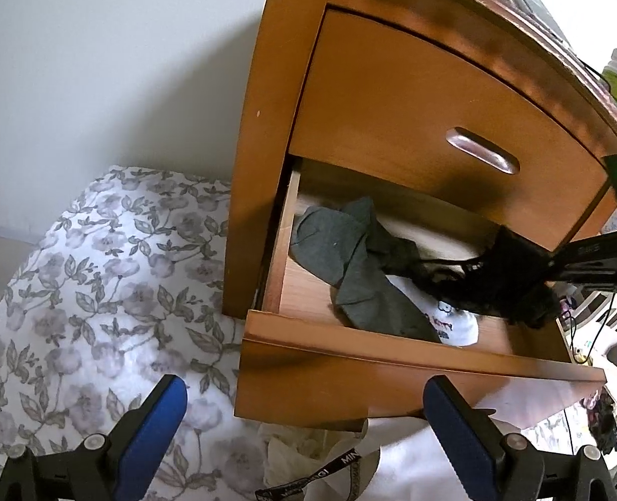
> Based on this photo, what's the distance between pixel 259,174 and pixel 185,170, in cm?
I'd say 51.0 cm.
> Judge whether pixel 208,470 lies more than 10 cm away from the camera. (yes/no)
Yes.
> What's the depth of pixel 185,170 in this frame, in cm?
I'd estimate 71.4 cm.
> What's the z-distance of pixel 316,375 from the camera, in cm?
Looks like 16.9 cm.
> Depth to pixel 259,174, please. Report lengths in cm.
The depth is 29.6 cm.
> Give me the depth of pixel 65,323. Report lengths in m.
It's about 0.355 m away.
